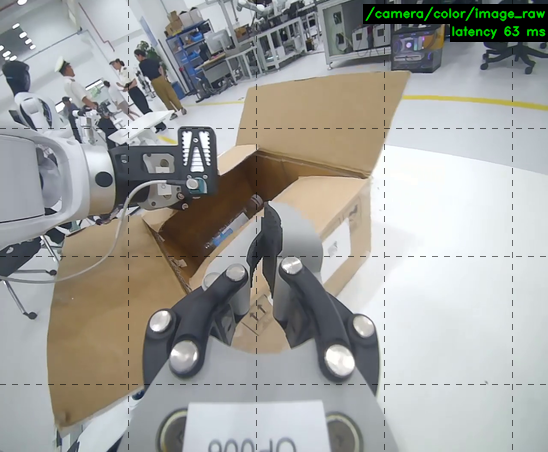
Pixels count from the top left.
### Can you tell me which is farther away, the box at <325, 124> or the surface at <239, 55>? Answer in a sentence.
Between the box at <325, 124> and the surface at <239, 55>, the more distant from the lens is the surface at <239, 55>.

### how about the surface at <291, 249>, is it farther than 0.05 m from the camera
yes

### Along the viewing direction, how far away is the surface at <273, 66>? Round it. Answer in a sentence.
From where the picture was taken, the surface at <273, 66> is about 4.5 m away.

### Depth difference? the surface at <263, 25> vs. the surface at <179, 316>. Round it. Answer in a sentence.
The depth of the surface at <263, 25> exceeds that of the surface at <179, 316> by 4.0 m.

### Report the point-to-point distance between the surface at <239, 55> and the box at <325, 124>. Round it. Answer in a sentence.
A straight line from the surface at <239, 55> to the box at <325, 124> would be 5.3 m long.

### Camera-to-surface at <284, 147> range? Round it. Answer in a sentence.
In this image, the depth of the surface at <284, 147> is roughly 0.3 m.

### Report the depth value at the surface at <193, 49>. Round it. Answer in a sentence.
Relative to the camera, the surface at <193, 49> sits at a depth of 4.2 m.

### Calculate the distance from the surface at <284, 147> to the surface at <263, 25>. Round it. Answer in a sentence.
The vector from the surface at <284, 147> to the surface at <263, 25> has a length of 5.4 m.

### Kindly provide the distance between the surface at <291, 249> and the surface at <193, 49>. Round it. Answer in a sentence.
From the surface at <291, 249> to the surface at <193, 49> it is 5.7 m.

